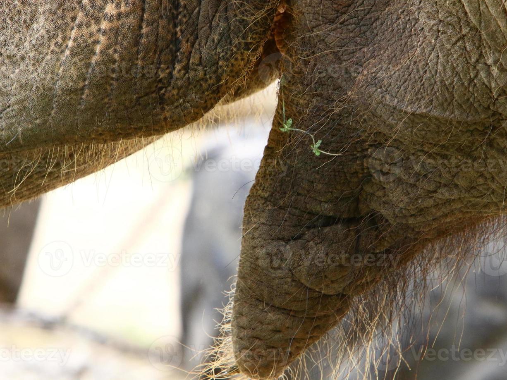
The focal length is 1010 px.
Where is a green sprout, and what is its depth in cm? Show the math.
Position in the image: (315, 142)
Edges: (283, 118), (340, 156)
Size in the image = √((340 - 283)² + (156 - 118)²) = 69 px
Physical size ≈ 6.5 cm
Depth = focal length · physical size / size in the image = 1010 · 6.5 / 69 = 95.1 cm
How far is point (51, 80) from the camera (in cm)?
87.9
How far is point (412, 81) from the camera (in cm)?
91.0
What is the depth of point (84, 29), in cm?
87.9
